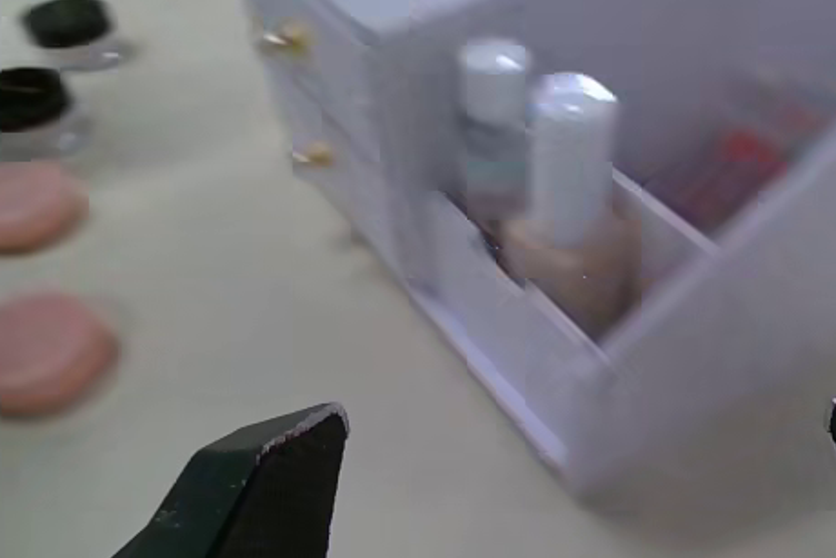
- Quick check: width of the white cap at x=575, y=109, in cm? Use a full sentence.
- A grasp on the white cap at x=575, y=109 requires a jaw opening of about 2 centimeters.
